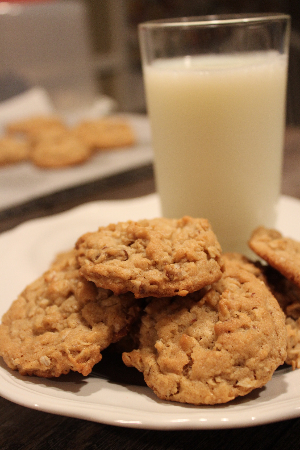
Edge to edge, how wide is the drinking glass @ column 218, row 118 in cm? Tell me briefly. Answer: 6.7 cm, roughly.
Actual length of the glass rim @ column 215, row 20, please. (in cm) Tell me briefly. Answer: I'd put the glass rim @ column 215, row 20 at 7.6 cm.
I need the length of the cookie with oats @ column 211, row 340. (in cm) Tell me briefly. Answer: close to 6.1 cm
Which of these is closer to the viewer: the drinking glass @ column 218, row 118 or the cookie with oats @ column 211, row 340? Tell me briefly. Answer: Should be the cookie with oats.
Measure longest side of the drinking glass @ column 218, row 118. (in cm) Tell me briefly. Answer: It's 11.7 cm long.
